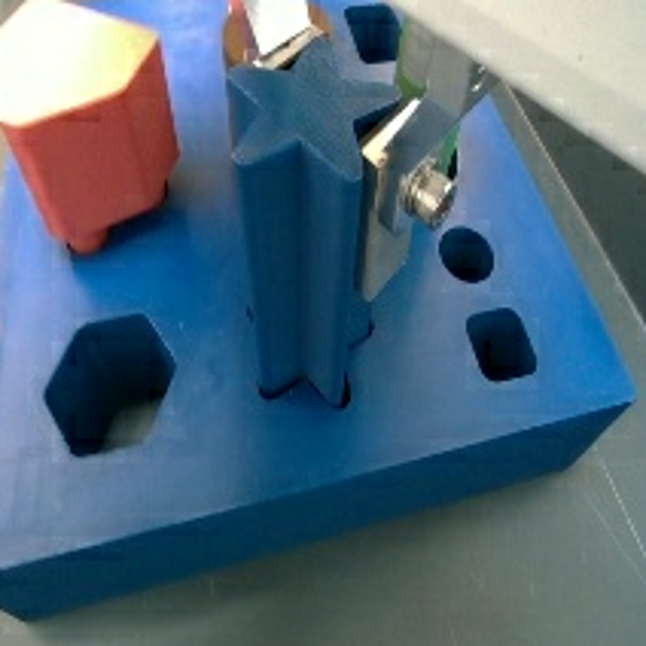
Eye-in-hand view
From where this photo was taken, how far away is the spot at pixel (351, 629)?
Answer:
18.1cm.
Does the spot at pixel (303, 422) or the spot at pixel (364, 10) sit farther from the camera?
Answer:
The spot at pixel (364, 10).
How far away from the viewer does the spot at pixel (595, 321) sit?
Answer:
18.6cm.
Along the viewing direction, how far away is the spot at pixel (635, 479)?
Answer:
21.4cm.
Check: the spot at pixel (543, 482) nearer than 9cm to camera?
Answer:
No.
How far is the spot at pixel (382, 592) from where the picture was taken?
Answer:
18.7cm.
Checking: how far is the spot at pixel (382, 592) from the spot at pixel (543, 482)?
Answer:
8.2cm.
